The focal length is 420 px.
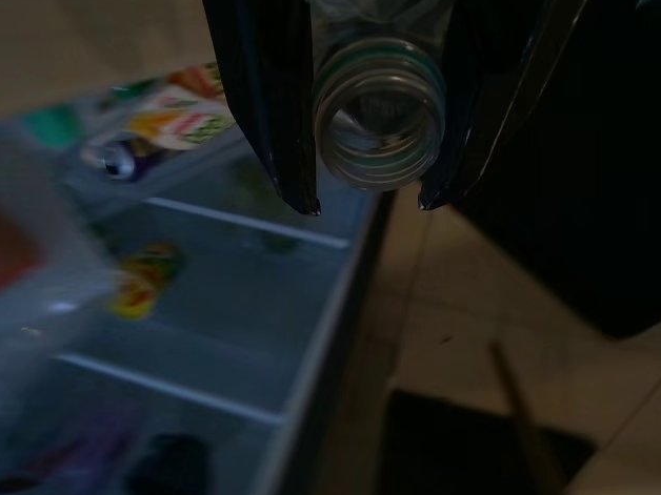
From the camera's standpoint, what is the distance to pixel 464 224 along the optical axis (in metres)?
0.844

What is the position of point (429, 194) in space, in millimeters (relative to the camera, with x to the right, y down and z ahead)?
(24, -13, 103)

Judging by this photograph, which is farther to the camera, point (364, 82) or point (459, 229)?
point (459, 229)

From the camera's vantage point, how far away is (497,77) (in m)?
0.067

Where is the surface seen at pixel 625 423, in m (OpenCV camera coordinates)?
(0.703, 0.419, 1.005)

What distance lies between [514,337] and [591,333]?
0.157 meters

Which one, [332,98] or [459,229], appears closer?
[332,98]

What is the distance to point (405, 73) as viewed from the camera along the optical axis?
0.248 ft

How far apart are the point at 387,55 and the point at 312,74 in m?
0.013

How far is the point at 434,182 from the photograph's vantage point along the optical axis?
9.8 cm

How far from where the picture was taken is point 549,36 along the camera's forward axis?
0.201 ft

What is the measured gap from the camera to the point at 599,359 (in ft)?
3.049

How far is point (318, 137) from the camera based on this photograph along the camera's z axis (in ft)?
0.287

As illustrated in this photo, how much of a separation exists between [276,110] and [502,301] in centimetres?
92.1

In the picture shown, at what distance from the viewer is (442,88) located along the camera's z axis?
0.256ft

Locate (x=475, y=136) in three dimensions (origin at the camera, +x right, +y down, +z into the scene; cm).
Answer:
(2.7, -2.1, 7.9)

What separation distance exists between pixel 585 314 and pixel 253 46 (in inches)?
39.60

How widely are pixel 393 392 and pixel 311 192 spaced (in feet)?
3.369

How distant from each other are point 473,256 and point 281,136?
2.795ft

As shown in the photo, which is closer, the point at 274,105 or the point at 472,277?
the point at 274,105

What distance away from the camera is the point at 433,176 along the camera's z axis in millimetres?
98
